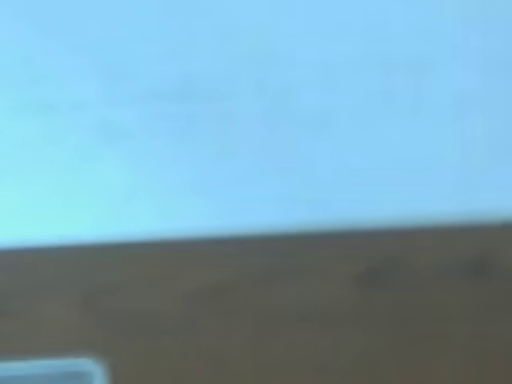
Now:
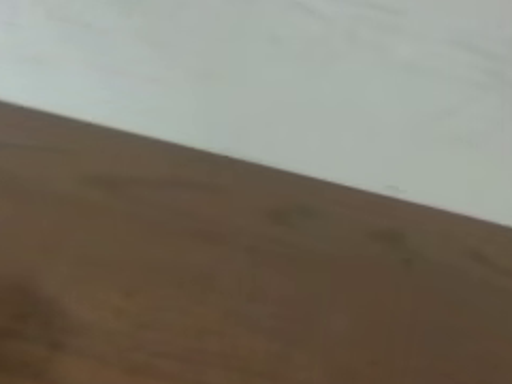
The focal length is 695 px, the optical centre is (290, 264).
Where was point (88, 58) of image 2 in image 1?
[160, 191]
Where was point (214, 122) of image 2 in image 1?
[283, 209]
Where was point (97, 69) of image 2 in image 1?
[170, 197]
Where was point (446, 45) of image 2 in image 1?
[469, 77]
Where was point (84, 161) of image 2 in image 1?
[183, 282]
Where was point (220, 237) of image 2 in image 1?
[318, 318]
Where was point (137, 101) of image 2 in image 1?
[211, 212]
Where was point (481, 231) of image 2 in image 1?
out of view
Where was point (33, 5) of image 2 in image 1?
[102, 163]
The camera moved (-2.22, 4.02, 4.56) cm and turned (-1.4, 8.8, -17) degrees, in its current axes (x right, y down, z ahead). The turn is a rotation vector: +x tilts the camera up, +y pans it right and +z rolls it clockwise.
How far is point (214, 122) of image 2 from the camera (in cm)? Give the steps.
In image 1: (283, 209)
Lens distortion: small
With the camera's turn undone = (283, 209) rotated by (1.4, -8.8, 17) degrees = (196, 176)
Disparity in y = 176 - 122 = 54 px
Pixels from centre = 176 - 264 = -88 px
Depth = (focal length · move down - pixels from centre · move ahead) / disparity = (695 · 4.02 - (-88) · 4.56) / 54 = (2793.9 - (-401.28)) / 54 = 3195.18 / 54 = 59.2 cm
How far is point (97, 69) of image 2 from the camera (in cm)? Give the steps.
In image 1: (170, 197)
Lens distortion: small
With the camera's turn undone = (170, 197) rotated by (1.4, -8.8, 17) degrees = (86, 128)
Disparity in y = 128 - 69 = 59 px
Pixels from centre = 128 - 264 = -136 px
Depth = (focal length · move down - pixels from centre · move ahead) / disparity = (695 · 4.02 - (-136) · 4.56) / 59 = (2793.9 - (-620.16)) / 59 = 3414.06 / 59 = 57.9 cm
